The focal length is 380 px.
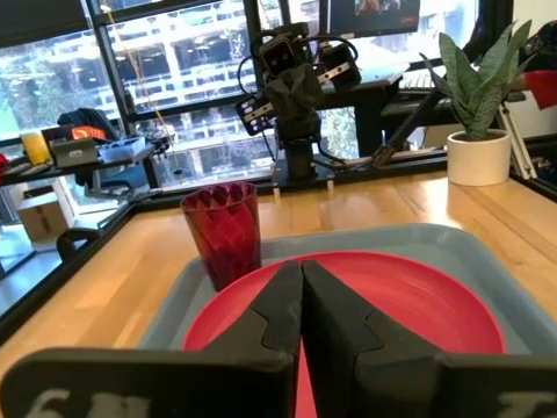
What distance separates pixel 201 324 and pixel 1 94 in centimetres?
403.1

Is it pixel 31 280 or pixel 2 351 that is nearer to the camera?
pixel 2 351

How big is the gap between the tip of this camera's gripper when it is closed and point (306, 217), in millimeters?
539

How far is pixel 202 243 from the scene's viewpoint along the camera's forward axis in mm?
439

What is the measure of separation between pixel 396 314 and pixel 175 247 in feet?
1.238

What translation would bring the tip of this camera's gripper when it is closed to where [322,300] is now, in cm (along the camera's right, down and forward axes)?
(0.4, -0.1, -3.0)

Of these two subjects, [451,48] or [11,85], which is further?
[11,85]

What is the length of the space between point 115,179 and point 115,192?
10.4cm

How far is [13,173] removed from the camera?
202.7 centimetres

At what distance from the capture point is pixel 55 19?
10.155ft

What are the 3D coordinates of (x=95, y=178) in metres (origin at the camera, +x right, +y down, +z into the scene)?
(-1.445, -0.243, 2.899)

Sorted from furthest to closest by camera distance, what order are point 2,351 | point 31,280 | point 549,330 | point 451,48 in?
point 31,280, point 451,48, point 2,351, point 549,330

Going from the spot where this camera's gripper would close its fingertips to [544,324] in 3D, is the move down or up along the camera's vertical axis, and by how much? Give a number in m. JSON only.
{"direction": "down", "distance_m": 0.070}

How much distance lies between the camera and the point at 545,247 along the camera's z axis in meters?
0.452

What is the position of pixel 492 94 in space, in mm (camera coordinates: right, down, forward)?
(345, -184, 618)

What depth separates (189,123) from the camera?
133.68 inches

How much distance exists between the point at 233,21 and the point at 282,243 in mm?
3115

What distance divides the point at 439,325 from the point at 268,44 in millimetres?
469

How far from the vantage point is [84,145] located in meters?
2.006

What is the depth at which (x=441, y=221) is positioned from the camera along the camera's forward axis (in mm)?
561

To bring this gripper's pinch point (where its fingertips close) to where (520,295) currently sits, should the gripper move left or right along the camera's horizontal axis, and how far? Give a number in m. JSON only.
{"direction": "right", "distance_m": 0.205}

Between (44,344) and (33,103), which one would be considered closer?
(44,344)

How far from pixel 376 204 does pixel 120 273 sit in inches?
17.02

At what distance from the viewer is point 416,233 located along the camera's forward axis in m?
0.489

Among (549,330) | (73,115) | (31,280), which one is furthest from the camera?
(73,115)

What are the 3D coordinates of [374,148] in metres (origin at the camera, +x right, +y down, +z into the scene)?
(0.297, -0.190, 1.187)

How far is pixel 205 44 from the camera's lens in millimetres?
3211
